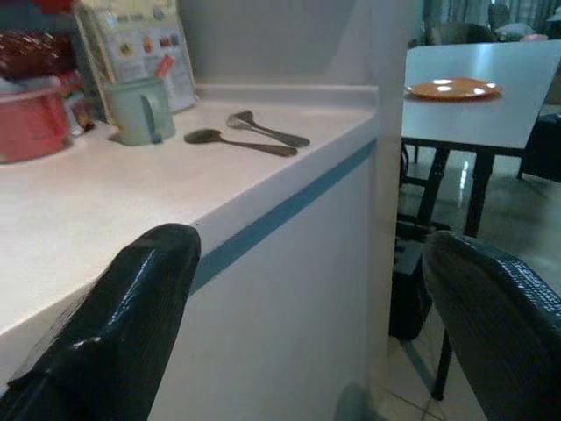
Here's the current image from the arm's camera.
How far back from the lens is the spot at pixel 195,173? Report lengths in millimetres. I'd estimate 367 mm.
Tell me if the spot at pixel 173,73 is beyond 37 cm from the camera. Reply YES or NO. YES
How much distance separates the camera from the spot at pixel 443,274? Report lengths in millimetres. I'd estimate 91 mm.
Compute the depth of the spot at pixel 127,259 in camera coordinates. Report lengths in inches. It's roughly 2.9 in from the lens.
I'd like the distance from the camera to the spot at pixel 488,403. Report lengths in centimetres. Around 7.4 cm.
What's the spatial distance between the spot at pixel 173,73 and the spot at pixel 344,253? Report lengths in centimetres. ~42.2 cm
